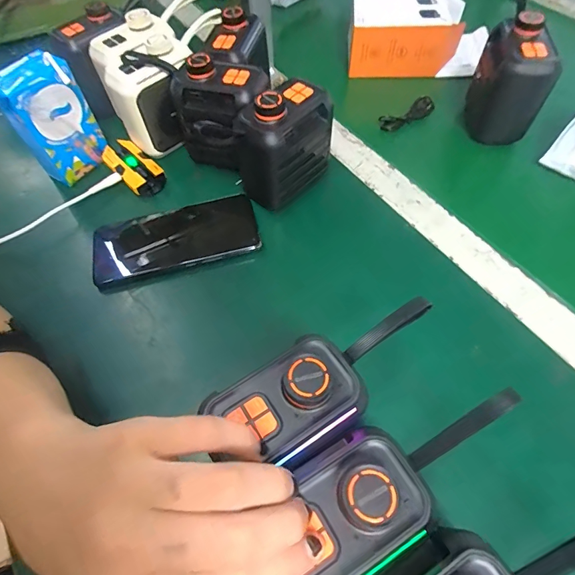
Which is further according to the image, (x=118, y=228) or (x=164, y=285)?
(x=118, y=228)

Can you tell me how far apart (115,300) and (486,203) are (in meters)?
0.46

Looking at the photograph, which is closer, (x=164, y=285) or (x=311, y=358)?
(x=311, y=358)

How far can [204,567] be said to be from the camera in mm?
127

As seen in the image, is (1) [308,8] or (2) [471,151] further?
(1) [308,8]

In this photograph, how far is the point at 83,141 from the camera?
39.9 centimetres

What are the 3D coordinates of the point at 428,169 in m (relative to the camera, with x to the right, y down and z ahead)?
(0.190, -0.160, 0.520)

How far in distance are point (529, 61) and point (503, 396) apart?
344 mm

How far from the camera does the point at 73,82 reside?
0.36 meters

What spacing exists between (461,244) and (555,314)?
0.09m

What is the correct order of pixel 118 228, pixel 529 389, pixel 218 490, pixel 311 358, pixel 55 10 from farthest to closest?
pixel 55 10, pixel 118 228, pixel 529 389, pixel 311 358, pixel 218 490

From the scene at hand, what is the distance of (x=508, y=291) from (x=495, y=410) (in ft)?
0.62

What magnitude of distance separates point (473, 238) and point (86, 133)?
409mm

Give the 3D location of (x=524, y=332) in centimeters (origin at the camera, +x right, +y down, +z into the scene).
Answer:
(18.9, 3.6, 30.8)

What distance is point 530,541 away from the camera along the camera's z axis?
0.806 ft

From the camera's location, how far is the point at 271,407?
0.634 ft

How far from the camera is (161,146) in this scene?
41.2 cm

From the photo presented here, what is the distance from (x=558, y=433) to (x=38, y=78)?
515 mm

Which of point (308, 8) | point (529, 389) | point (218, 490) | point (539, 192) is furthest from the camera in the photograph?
point (308, 8)

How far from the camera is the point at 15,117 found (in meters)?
0.34

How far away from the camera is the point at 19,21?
1.902 ft

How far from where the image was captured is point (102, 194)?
0.39 m

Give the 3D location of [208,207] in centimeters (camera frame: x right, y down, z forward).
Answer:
(-8.2, -8.3, 38.8)
